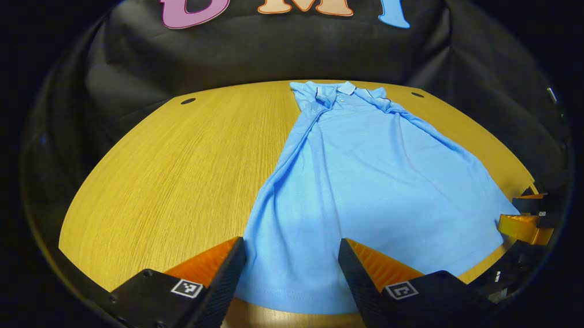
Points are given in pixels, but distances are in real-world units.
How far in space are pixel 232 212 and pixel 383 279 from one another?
0.156 meters

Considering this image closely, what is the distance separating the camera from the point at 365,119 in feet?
1.094

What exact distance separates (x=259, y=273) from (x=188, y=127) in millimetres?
353

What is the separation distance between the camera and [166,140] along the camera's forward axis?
31.4 cm

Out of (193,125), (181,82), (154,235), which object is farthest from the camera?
(181,82)

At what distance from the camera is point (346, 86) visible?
49.3 centimetres

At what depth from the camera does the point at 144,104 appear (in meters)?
0.545

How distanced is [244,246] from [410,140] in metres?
0.312

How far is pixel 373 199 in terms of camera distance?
0.599 ft

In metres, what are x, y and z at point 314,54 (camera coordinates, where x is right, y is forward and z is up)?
(0.079, 0.552, 0.448)

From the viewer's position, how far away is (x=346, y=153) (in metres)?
0.248

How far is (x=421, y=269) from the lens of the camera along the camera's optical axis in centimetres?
11.1

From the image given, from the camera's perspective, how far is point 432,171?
0.211m

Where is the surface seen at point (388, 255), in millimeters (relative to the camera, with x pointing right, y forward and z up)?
(87, 131, -93)

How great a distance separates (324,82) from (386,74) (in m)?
0.301

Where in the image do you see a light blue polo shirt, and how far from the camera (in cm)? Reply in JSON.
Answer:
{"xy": [370, 190], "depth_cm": 19.3}

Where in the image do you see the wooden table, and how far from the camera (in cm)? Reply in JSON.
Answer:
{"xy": [167, 174], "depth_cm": 23.1}

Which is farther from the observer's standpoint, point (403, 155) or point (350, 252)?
point (403, 155)

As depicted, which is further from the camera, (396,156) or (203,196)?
(396,156)
